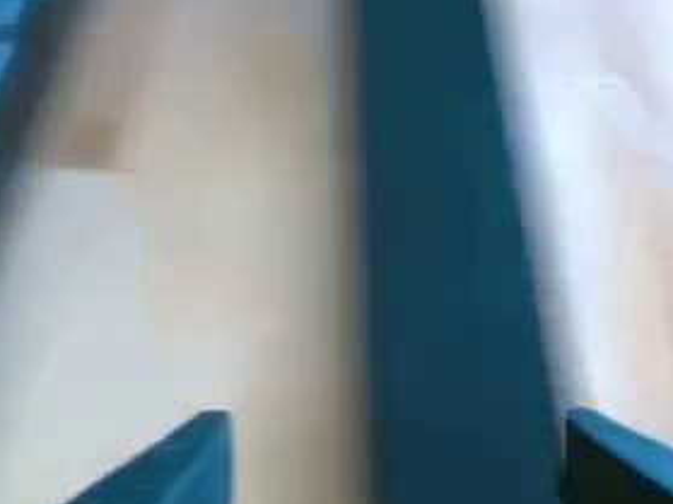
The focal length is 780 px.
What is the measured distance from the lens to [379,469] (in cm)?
16.8

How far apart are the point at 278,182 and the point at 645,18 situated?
0.150 meters

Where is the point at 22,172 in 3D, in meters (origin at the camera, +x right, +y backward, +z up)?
(-0.079, -0.199, 0.020)

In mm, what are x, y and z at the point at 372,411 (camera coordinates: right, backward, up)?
(8, -176, -36)

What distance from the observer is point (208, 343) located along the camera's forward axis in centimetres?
17.9

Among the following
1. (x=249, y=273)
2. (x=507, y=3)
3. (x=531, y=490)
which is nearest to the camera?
(x=531, y=490)

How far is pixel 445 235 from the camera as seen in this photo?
207 mm

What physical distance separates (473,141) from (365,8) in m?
0.060

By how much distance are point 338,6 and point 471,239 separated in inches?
3.69

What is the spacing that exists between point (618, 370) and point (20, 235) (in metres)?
0.149

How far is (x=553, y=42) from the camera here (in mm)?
259

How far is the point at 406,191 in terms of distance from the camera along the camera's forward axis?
21.4cm

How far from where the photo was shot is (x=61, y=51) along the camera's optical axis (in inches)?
8.83

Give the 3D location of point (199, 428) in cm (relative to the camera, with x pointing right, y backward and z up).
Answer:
(-1.7, -9.4, -2.2)

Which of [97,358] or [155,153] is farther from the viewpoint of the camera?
[155,153]

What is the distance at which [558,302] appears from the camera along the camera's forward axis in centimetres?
20.1

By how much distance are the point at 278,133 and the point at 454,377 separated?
84mm

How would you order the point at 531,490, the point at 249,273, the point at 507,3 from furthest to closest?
the point at 507,3
the point at 249,273
the point at 531,490

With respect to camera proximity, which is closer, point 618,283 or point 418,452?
point 418,452

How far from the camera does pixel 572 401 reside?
185 mm

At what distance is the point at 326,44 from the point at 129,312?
108mm

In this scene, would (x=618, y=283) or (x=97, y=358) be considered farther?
(x=618, y=283)

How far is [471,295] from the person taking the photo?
0.648 ft
